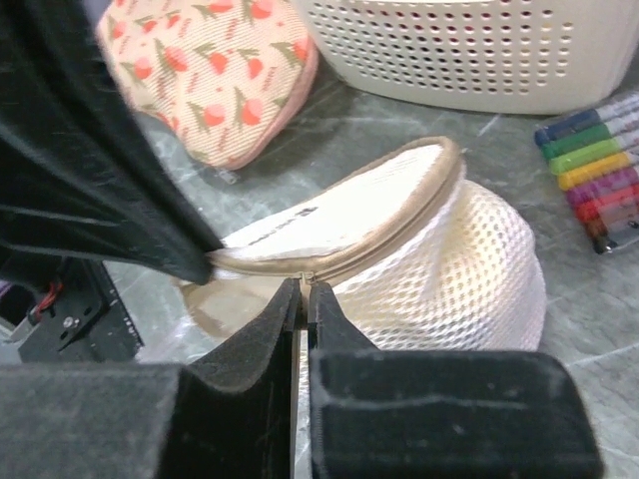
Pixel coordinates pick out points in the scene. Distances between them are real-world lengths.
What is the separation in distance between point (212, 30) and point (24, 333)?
14.40 inches

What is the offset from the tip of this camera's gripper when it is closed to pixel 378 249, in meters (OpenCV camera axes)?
(0.026, -0.014, 0.014)

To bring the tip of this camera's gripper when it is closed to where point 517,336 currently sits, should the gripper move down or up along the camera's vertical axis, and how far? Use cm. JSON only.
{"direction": "down", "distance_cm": 2.8}

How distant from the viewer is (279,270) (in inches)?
6.55

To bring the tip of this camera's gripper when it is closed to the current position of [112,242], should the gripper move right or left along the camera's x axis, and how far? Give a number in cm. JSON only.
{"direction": "left", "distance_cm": 7.7}

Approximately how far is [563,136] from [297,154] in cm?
21.6

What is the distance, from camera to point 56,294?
448 millimetres

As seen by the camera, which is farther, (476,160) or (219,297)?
(476,160)

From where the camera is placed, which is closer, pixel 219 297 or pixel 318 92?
pixel 219 297

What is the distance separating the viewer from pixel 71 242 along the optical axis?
0.167 meters

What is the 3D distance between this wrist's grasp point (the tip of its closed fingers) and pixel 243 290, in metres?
0.036

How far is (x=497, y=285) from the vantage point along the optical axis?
186 millimetres

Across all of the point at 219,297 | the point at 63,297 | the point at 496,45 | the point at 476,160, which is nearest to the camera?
the point at 219,297

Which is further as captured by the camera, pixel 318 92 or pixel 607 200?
pixel 318 92

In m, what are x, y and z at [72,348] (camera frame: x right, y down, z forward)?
(-0.241, 0.107, 0.424)

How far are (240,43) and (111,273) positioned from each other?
26.0 cm

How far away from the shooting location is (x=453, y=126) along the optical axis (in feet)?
1.134

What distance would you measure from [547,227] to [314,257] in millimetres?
206

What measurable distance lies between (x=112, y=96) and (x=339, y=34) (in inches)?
8.40

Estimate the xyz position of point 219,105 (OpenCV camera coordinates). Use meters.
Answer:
(-0.091, -0.122, 0.394)

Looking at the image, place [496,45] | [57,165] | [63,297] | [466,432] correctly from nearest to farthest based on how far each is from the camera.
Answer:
1. [466,432]
2. [57,165]
3. [496,45]
4. [63,297]

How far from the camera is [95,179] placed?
0.440ft

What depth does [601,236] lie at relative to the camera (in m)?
0.268

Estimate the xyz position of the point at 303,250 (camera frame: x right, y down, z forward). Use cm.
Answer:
(-0.6, 0.4, 16.7)

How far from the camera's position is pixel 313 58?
14.08 inches

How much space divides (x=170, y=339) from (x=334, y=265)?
0.275 m

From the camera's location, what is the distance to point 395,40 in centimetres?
28.5
